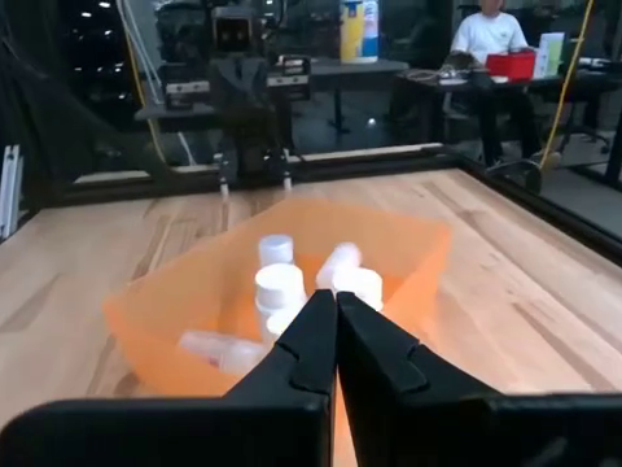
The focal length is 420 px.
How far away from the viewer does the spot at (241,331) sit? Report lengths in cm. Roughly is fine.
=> 36 cm, roughly.
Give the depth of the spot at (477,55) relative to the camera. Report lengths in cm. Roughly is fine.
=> The camera is 253 cm from the spot at (477,55).
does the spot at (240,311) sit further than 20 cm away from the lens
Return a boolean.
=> True
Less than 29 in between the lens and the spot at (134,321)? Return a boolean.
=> True
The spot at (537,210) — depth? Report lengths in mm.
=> 561 mm, roughly.
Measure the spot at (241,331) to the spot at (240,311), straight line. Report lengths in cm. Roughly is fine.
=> 3 cm
